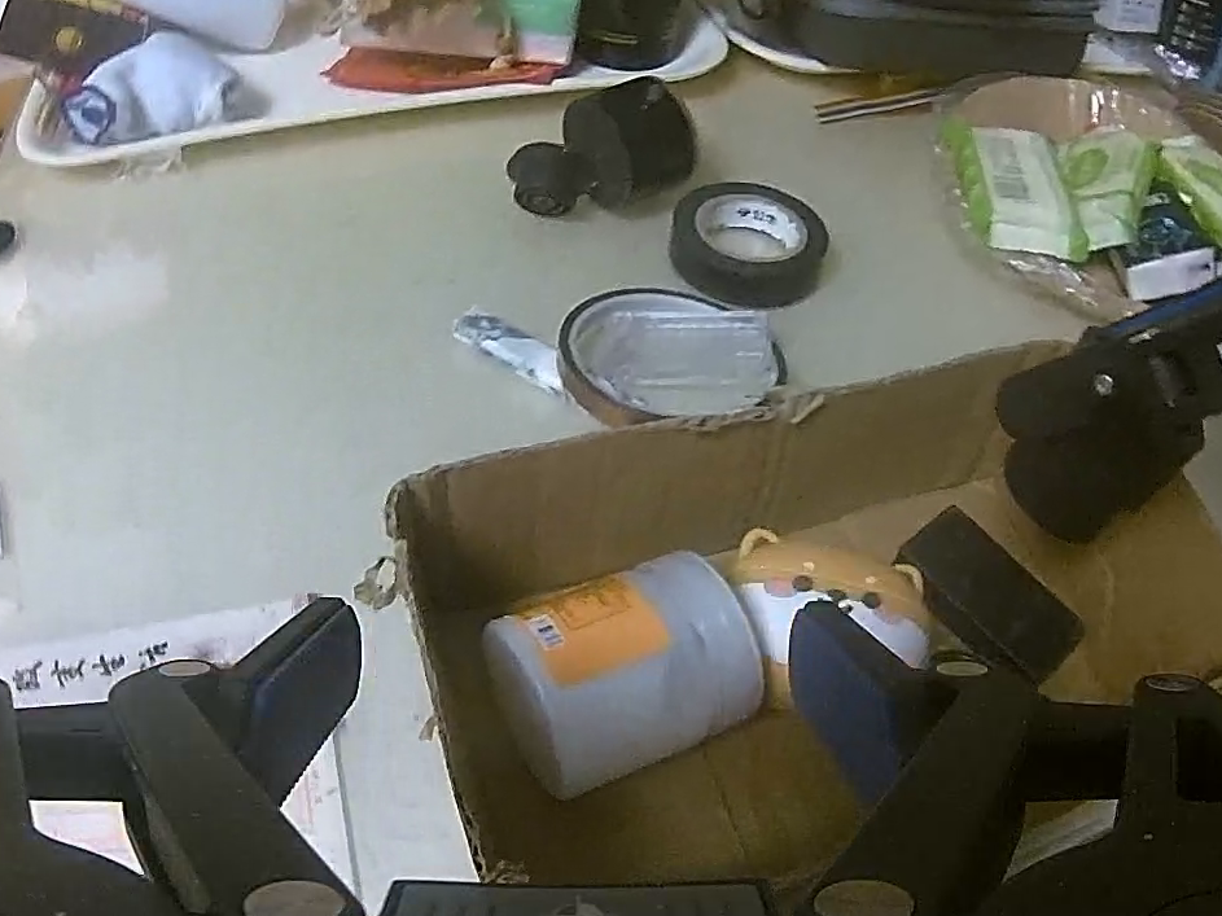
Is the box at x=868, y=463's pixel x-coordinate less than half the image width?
no

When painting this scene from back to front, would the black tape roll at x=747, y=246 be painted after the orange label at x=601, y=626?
no

